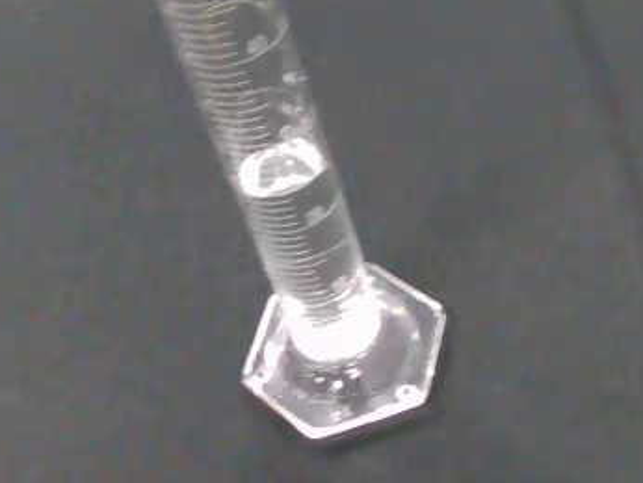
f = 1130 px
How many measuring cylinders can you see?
You can see one measuring cylinder.
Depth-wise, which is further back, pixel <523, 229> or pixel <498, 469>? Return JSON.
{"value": "pixel <523, 229>"}
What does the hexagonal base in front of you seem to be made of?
It seems to be made of clear plastic or glass.
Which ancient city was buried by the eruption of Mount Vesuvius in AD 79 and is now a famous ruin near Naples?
Pompeii was buried by the eruption of Mount Vesuvius in AD 79.
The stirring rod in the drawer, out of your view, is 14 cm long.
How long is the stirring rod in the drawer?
The stirring rod in the drawer is 14 cm long.
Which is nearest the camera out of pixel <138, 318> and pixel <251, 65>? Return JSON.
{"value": "pixel <251, 65>"}
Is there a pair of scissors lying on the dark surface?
No, there are no scissors on the dark surface.
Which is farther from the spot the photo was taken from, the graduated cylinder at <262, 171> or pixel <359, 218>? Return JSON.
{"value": "pixel <359, 218>"}
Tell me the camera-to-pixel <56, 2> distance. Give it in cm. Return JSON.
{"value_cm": 51.4}
